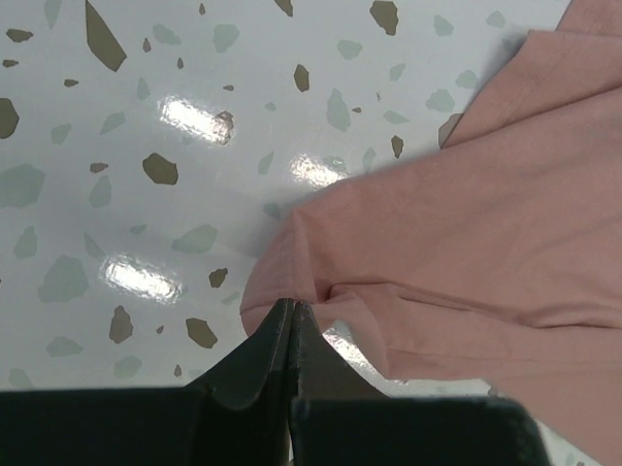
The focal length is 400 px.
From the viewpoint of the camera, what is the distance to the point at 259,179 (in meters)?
0.22

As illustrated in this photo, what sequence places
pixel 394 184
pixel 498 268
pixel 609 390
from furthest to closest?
pixel 609 390 → pixel 498 268 → pixel 394 184

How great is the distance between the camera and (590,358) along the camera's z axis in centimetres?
27.1

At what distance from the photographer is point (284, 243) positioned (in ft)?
0.71

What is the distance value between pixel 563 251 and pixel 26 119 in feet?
1.05

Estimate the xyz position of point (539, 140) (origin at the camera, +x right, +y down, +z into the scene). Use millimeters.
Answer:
(137, -55, 238)

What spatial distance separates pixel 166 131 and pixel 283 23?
0.08 meters

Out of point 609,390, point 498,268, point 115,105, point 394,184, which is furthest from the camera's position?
point 609,390

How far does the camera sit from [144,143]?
207 millimetres

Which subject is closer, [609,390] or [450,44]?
[450,44]

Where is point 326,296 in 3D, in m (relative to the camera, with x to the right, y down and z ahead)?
(0.009, 0.038, 0.239)

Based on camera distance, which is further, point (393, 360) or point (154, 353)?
point (393, 360)

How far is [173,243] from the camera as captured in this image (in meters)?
0.22

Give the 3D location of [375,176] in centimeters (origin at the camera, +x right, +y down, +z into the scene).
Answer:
(3.7, -3.2, 22.7)

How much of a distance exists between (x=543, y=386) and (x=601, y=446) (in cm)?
7.4

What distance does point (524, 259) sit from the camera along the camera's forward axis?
0.846 feet

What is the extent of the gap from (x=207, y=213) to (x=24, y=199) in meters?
0.09

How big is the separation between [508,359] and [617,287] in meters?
0.10

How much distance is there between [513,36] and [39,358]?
1.053 ft

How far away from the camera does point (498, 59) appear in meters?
0.24

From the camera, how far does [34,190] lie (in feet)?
0.66

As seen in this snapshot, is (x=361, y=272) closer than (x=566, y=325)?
Yes

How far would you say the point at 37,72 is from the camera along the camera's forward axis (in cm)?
19.4
